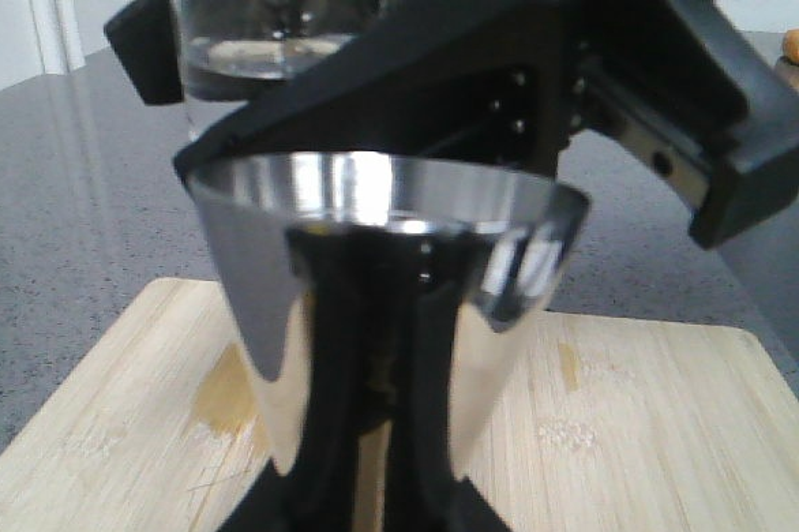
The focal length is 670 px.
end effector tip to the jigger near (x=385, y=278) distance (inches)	3
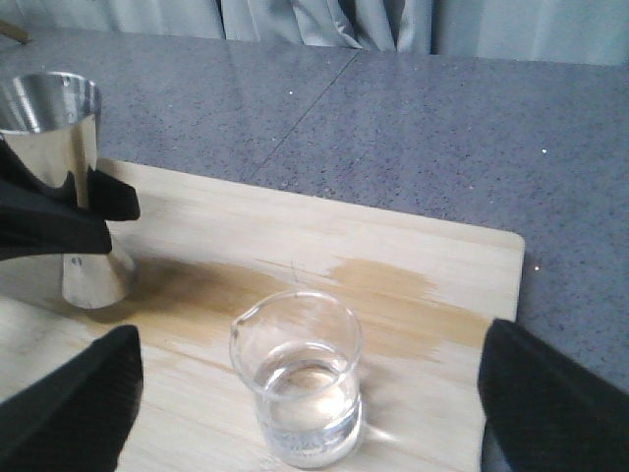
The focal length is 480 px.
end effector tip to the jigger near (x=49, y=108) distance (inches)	7
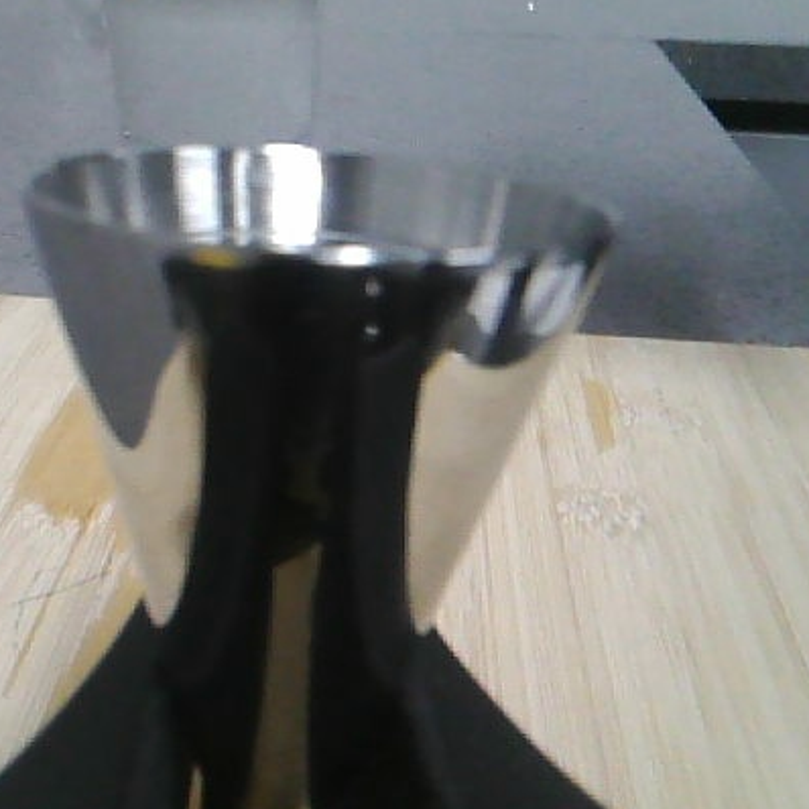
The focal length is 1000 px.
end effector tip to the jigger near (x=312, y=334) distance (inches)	3
